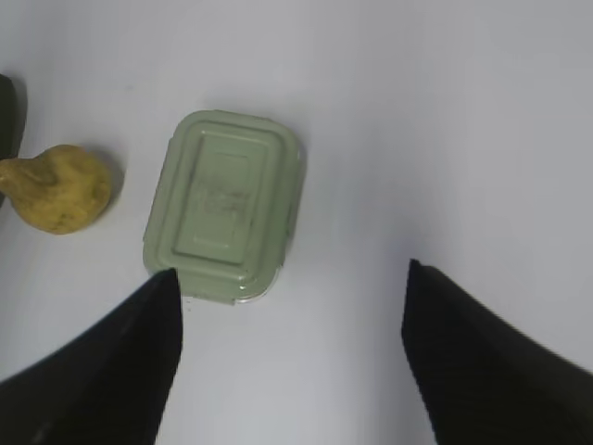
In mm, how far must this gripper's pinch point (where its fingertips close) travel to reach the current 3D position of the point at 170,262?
229

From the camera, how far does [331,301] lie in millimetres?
381

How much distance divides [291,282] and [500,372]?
1.040 ft

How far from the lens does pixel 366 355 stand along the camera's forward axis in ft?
1.217

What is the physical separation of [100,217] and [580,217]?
16.37 inches

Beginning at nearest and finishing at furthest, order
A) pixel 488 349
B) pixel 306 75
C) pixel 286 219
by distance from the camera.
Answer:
pixel 488 349 → pixel 286 219 → pixel 306 75

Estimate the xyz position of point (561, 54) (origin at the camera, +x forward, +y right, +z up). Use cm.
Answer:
(43.0, 24.6, 14.2)

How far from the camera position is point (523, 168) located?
0.404 meters

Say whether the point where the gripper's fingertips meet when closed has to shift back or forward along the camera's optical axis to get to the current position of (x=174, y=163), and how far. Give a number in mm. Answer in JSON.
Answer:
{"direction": "forward", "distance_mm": 229}

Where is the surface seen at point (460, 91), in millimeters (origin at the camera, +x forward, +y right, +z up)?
(423, 150, 106)

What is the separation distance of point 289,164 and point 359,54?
0.155 metres

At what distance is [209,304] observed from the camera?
0.383 meters

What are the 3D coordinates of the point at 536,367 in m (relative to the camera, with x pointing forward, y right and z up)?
(0.074, 0.039, -0.026)

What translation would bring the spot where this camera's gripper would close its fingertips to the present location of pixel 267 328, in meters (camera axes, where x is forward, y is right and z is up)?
(0.256, -0.025, -0.077)

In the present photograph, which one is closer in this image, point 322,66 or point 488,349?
point 488,349

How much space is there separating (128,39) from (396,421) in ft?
1.370

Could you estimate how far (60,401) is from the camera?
0.065 meters

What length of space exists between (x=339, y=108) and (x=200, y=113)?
0.433 ft

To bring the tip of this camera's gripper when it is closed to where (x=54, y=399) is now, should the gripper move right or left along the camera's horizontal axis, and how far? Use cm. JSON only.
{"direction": "left", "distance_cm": 3.4}

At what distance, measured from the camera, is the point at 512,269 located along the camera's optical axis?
384 mm

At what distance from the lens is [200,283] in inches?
12.95

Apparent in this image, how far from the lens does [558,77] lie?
424 mm

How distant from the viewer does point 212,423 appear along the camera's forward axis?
1.187 ft

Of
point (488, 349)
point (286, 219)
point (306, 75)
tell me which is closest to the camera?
point (488, 349)

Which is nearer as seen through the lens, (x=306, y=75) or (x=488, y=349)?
(x=488, y=349)

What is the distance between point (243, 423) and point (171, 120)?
0.882ft
